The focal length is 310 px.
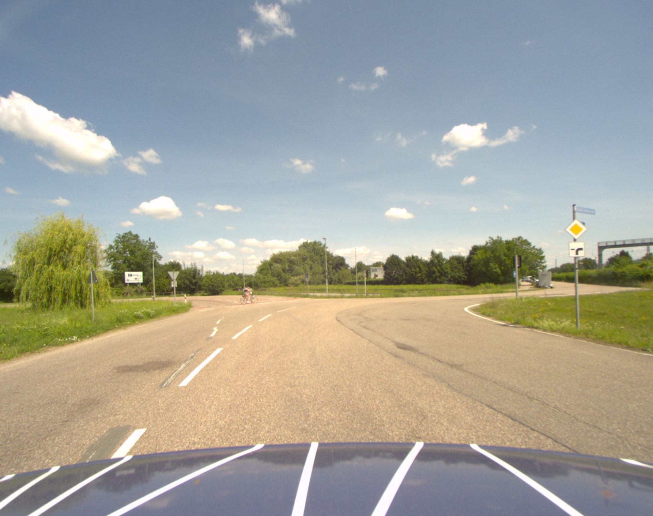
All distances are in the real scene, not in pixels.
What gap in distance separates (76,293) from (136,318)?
16.9m

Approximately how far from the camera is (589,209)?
887 cm

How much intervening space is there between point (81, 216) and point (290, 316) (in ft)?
89.6

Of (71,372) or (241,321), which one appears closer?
(71,372)

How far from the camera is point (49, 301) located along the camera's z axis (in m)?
26.9

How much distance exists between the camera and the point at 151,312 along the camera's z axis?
1787cm

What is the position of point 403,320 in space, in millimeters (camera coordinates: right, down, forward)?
(2946, 2433, 11829)

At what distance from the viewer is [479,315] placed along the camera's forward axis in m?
13.2

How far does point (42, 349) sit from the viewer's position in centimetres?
872

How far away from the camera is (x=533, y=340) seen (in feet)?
24.8

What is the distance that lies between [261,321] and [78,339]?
22.5 ft

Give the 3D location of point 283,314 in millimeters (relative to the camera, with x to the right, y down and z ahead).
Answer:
(-2417, 3200, 16981)

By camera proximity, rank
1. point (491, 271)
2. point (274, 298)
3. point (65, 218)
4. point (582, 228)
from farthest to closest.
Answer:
point (491, 271) > point (274, 298) > point (65, 218) > point (582, 228)

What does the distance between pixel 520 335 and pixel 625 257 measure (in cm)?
6004

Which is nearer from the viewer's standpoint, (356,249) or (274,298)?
(274,298)

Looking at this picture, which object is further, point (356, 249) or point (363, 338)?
point (356, 249)

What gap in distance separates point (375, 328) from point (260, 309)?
13.2 metres

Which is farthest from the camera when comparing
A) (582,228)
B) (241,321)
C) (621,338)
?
(241,321)

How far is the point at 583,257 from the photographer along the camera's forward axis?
28.1 ft

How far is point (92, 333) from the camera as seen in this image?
11.5 meters

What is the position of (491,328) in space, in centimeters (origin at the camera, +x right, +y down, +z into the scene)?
(511, 222, 967)

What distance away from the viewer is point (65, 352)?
346 inches

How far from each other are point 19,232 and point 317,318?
30814 mm
